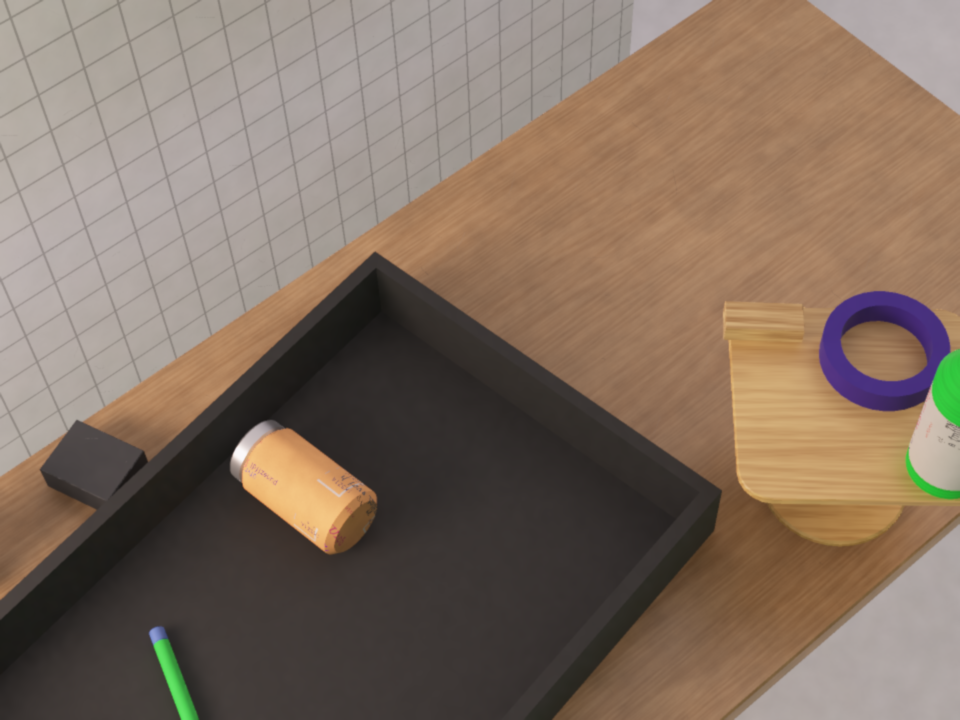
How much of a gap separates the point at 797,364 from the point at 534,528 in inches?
10.83

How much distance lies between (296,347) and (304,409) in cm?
7.0

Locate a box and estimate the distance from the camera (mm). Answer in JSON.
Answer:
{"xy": [91, 465], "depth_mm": 1542}

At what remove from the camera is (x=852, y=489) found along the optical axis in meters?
1.39

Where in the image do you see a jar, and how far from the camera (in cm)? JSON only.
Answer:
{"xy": [304, 486], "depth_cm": 148.5}

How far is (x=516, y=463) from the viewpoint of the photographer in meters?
1.57

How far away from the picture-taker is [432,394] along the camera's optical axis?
1.61 m

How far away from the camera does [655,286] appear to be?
167.4 centimetres

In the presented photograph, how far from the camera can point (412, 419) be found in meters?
1.59

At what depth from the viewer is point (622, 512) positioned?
60.54 inches

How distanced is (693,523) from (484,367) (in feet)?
0.85

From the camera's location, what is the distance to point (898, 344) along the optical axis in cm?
146.4

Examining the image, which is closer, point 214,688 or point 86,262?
point 214,688

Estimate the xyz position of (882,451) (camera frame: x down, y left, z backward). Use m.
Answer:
(0.075, -0.330, -1.408)

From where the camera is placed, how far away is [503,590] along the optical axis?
4.918ft

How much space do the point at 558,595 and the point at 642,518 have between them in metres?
0.11

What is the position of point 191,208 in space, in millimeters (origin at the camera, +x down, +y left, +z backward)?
(-163, 311, -1851)

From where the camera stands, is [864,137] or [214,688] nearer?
[214,688]

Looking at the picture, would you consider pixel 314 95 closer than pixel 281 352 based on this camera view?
No
